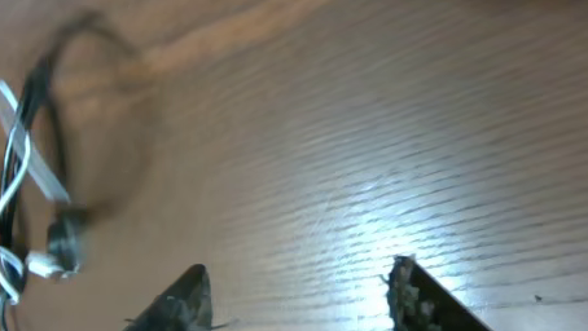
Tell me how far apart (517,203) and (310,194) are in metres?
0.10

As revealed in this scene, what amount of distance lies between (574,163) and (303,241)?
5.25 inches

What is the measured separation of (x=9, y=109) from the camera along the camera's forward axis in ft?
0.91

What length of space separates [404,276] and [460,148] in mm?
122

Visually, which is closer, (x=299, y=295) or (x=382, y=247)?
(x=382, y=247)

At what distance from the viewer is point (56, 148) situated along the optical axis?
0.896ft

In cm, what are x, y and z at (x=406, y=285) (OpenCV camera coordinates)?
(2.2, 2.4, 8.4)

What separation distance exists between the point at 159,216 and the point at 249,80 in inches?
4.19

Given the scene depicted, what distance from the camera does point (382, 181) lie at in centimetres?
20.9

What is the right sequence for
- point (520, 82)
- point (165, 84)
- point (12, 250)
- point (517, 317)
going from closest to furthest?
1. point (520, 82)
2. point (517, 317)
3. point (165, 84)
4. point (12, 250)

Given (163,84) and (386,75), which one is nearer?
(386,75)

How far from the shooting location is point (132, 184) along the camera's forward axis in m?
0.26

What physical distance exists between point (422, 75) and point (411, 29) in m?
0.02

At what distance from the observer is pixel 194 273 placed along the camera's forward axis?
8.9 cm

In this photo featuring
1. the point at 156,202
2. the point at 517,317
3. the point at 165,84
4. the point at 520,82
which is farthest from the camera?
the point at 156,202

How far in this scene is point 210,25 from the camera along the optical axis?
215 mm

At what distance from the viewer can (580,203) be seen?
18.3cm

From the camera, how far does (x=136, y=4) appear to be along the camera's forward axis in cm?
22.5

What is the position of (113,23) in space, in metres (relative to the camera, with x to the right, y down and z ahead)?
(-0.102, -0.080, 0.233)

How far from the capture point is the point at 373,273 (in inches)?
8.85

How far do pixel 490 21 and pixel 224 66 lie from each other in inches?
4.99

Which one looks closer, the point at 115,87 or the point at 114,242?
the point at 115,87

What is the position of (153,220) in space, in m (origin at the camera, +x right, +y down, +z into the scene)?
(-0.088, 0.034, 0.263)
